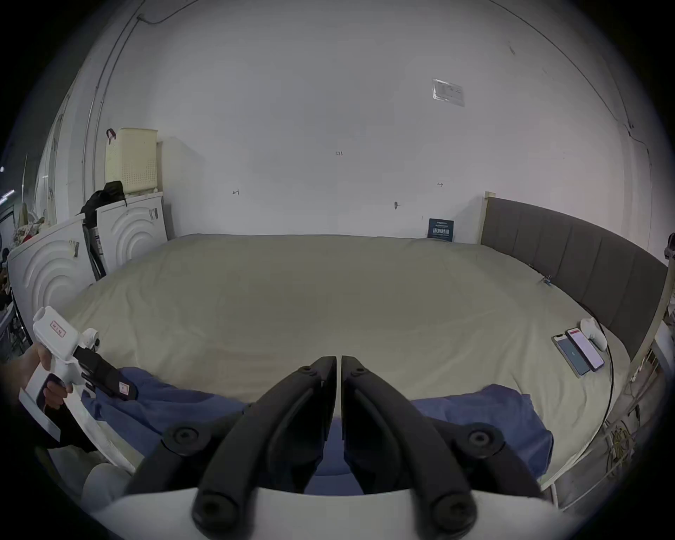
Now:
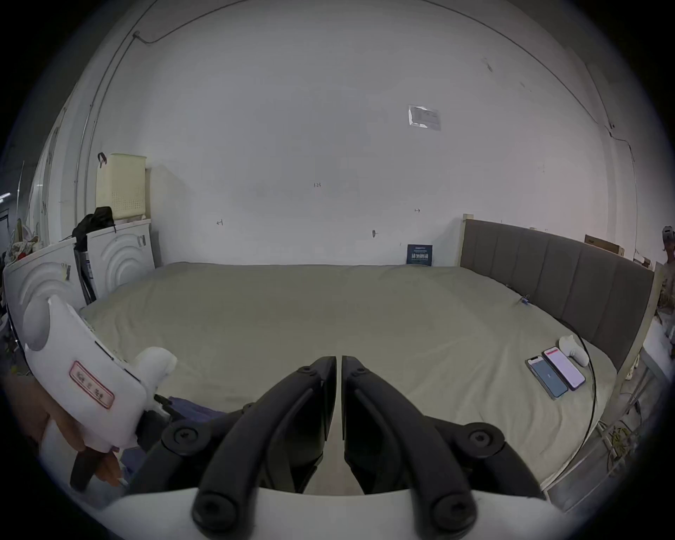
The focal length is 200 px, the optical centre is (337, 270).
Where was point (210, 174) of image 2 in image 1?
[225, 144]
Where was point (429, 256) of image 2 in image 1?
[450, 231]
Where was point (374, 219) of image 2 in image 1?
[396, 191]
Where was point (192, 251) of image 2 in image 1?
[206, 223]
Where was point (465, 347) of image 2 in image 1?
[495, 320]
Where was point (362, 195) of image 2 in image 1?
[385, 167]
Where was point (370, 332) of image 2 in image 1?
[401, 300]
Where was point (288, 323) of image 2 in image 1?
[314, 290]
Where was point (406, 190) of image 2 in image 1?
[429, 164]
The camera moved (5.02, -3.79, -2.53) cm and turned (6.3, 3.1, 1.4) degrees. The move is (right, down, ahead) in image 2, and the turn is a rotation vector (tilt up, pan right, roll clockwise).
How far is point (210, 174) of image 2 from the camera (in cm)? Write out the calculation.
In image 1: (225, 144)
Lens distortion: too large to triangulate
Estimated depth ~ 102.1 cm
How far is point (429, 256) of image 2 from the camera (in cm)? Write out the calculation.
In image 1: (450, 231)
Lens distortion: too large to triangulate
Estimated depth ~ 120.2 cm
